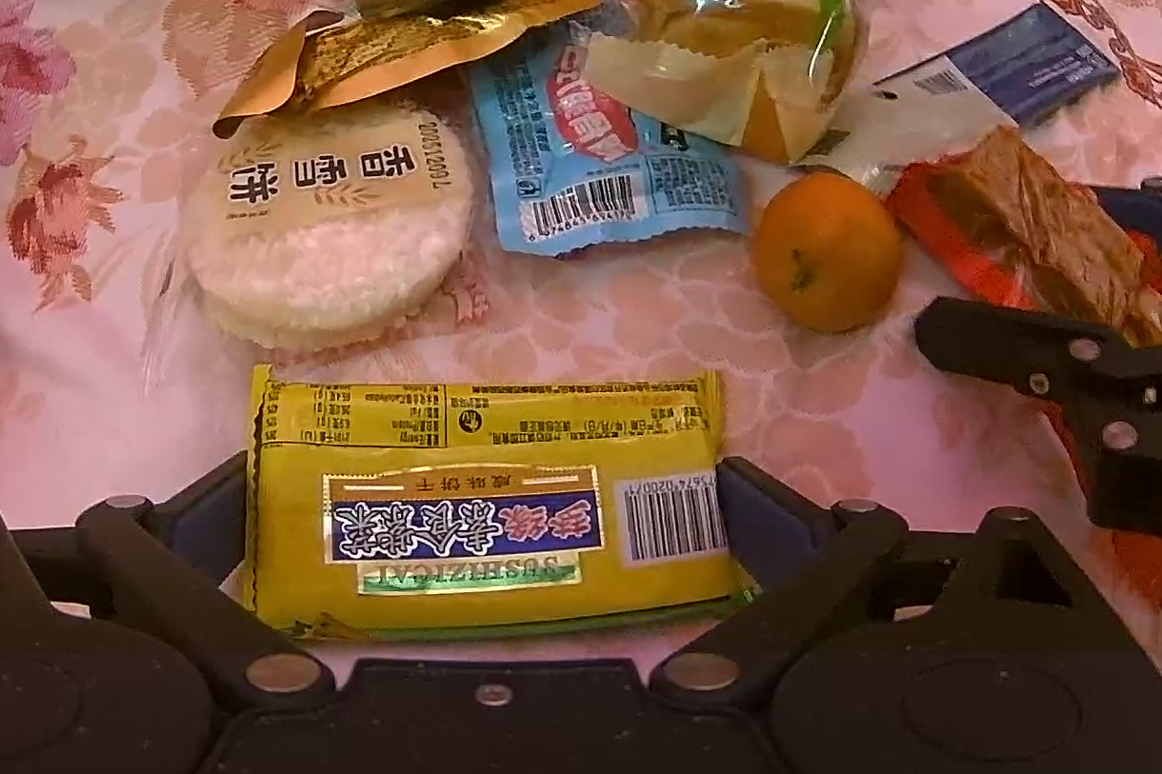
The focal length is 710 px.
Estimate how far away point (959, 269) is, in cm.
15.1
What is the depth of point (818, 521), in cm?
9.8
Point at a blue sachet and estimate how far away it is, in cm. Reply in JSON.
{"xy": [591, 154], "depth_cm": 17.5}
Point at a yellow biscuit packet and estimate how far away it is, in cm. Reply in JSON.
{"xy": [486, 497], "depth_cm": 12.8}
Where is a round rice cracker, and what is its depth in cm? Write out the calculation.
Pixel: (323, 231)
Edge pixels: (185, 249), (473, 207)
Size in pixels = √((473 − 185)² + (249 − 207)²) = 291 px
Real size ≈ 6.9 cm
Distance = focal length × real size / size in pixels = 710 × 6.9 / 291 = 16.8 cm
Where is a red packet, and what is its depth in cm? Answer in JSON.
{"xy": [1048, 231], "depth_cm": 14.1}
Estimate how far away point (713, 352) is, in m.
0.163
